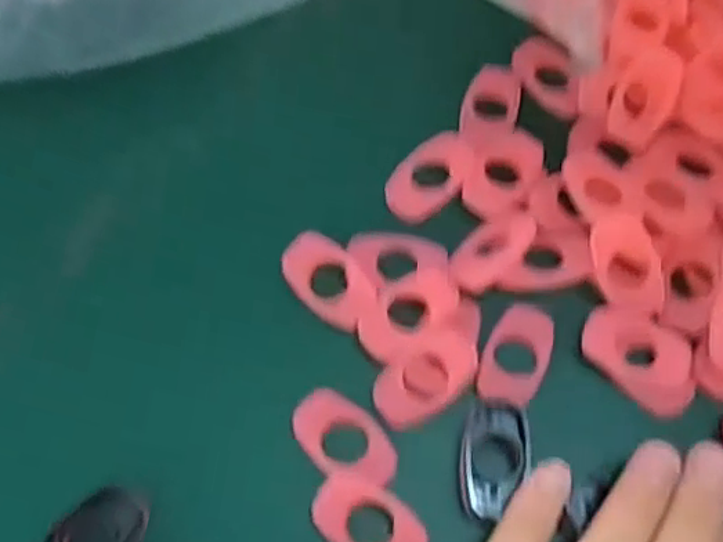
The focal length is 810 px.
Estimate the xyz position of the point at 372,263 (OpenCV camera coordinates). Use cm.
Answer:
(0.3, -0.2, 25.2)

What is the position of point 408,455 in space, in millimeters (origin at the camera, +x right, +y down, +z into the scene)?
(13, 53, 231)

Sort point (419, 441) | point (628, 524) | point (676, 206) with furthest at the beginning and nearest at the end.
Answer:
point (676, 206) > point (419, 441) > point (628, 524)

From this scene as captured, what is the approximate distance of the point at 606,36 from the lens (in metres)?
0.277

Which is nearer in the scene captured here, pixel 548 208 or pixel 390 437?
pixel 390 437

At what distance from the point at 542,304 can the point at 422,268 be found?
39mm

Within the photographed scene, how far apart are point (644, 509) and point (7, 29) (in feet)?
0.787

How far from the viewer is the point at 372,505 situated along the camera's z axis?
0.222 meters

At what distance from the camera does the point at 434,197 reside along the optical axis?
262 millimetres

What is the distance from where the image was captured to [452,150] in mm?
268

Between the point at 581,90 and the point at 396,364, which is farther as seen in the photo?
the point at 581,90

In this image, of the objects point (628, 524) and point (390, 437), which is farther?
point (390, 437)

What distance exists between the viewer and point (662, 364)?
0.241m

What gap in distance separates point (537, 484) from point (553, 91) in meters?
0.141

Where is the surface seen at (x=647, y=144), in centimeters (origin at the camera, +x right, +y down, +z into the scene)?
(9.7, -4.3, 27.0)

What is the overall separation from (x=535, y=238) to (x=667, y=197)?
4.6 cm

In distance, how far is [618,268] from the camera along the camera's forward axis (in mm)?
248

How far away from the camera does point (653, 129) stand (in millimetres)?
271

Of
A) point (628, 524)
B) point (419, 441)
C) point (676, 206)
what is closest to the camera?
point (628, 524)

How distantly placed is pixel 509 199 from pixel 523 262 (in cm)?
2.2

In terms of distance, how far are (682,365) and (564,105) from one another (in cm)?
9.9

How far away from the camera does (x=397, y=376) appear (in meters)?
0.238

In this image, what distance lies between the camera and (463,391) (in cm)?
23.7
